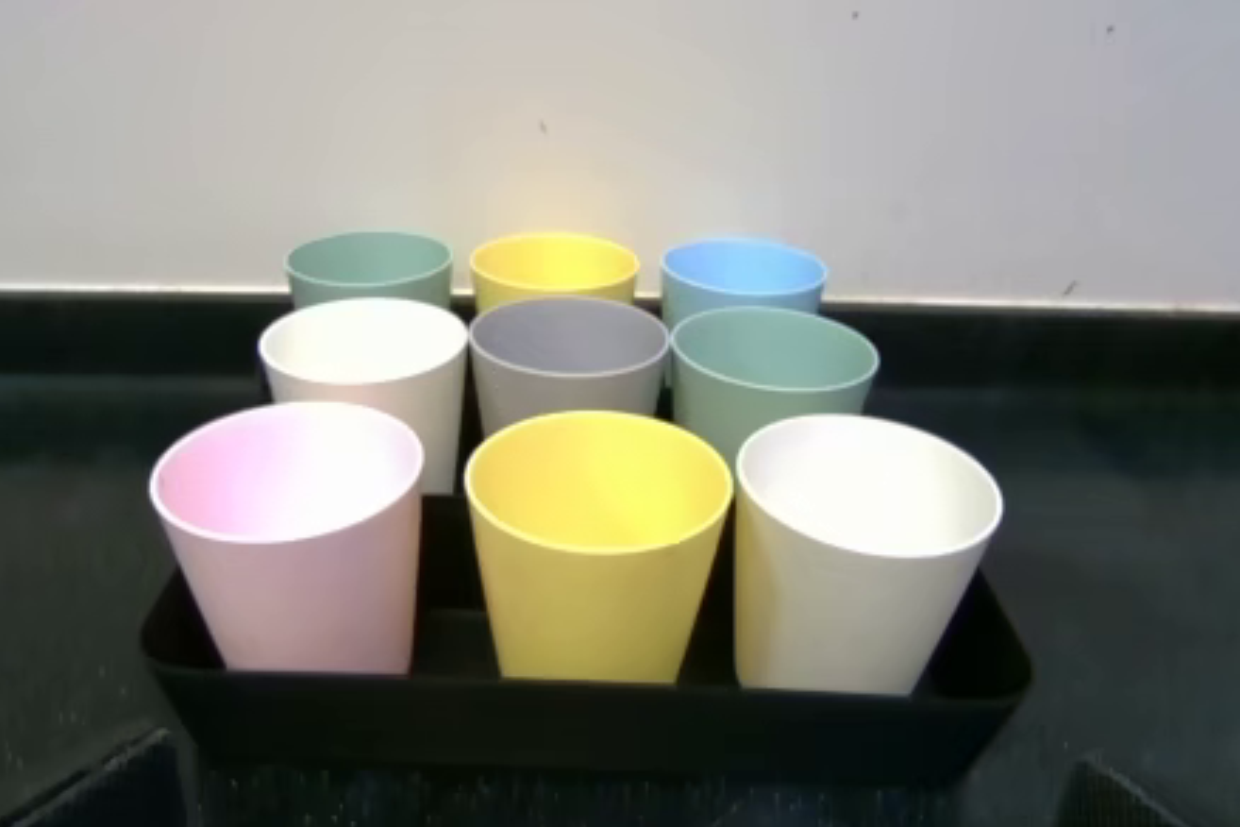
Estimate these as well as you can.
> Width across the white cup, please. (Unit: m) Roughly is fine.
0.06m
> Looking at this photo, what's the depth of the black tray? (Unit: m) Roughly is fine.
0.26m
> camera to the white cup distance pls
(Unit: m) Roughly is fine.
0.23m
